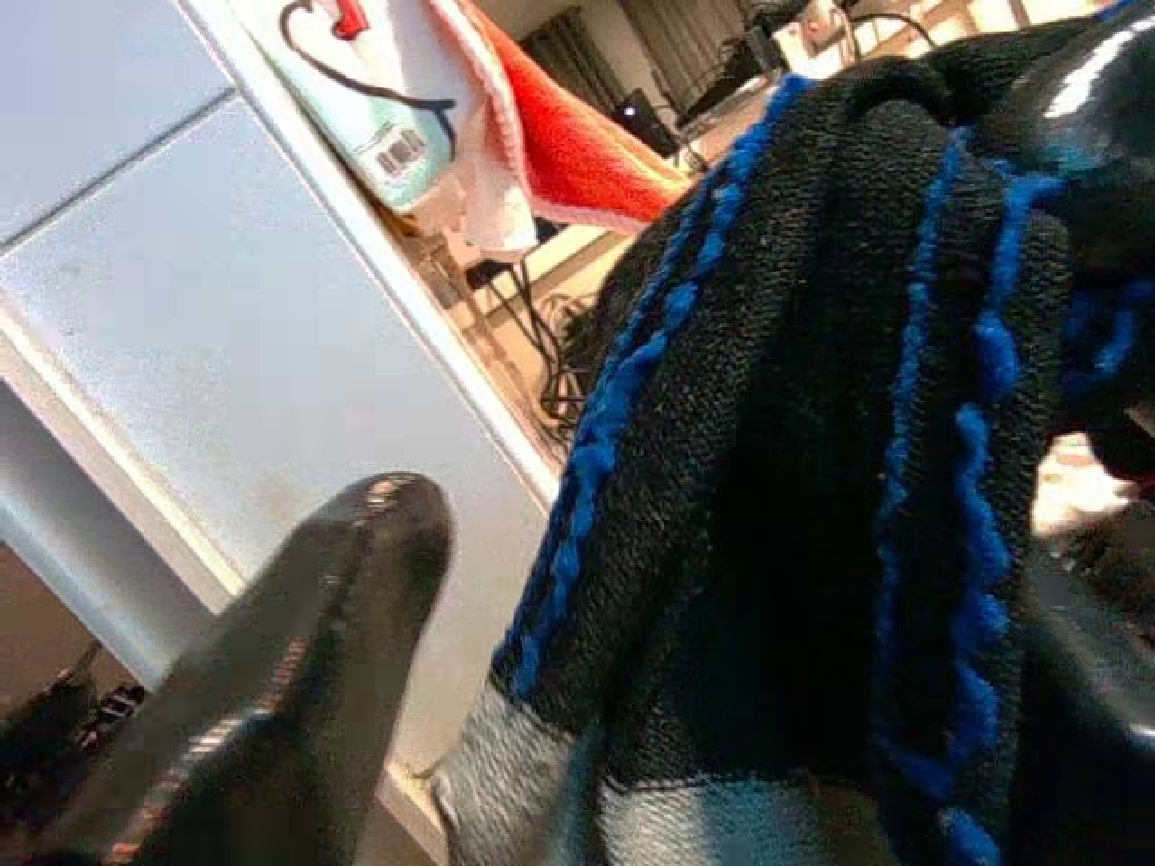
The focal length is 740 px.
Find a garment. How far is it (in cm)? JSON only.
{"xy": [764, 641], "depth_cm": 7.5}
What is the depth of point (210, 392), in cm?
30.7
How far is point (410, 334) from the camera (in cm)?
31.8
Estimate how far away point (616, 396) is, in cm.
6.6
